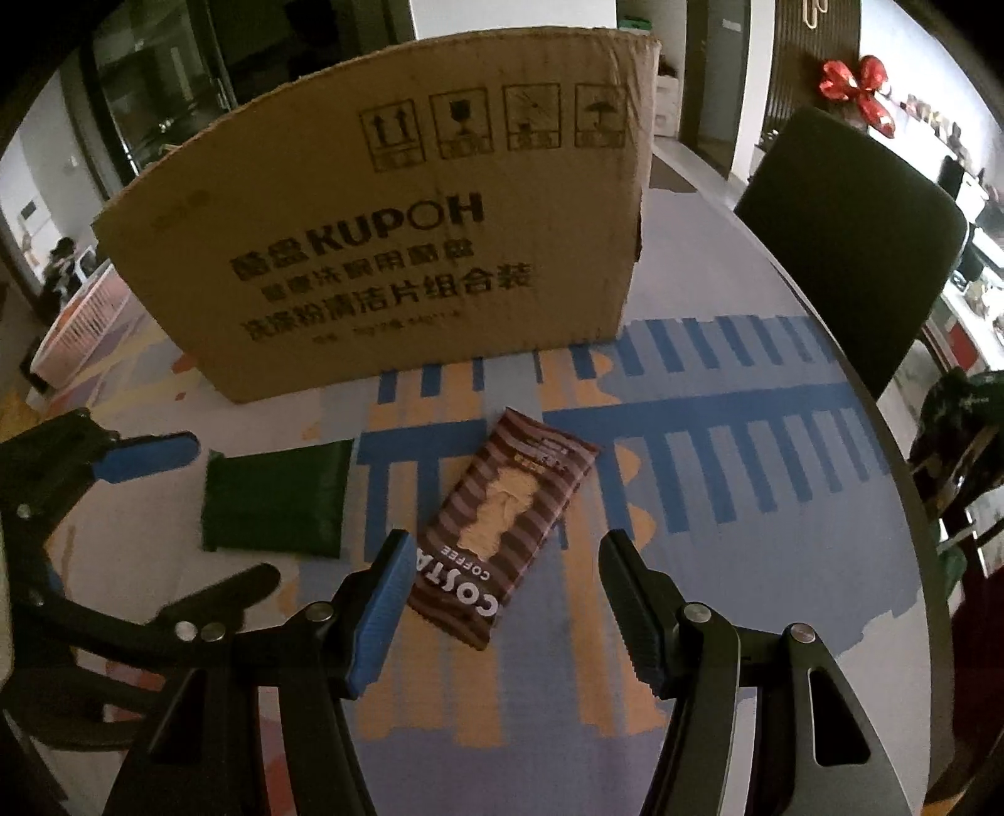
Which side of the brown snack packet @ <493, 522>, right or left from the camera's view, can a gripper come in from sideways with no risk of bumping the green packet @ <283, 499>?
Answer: right
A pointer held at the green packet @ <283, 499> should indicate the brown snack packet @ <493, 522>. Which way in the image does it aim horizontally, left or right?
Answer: right
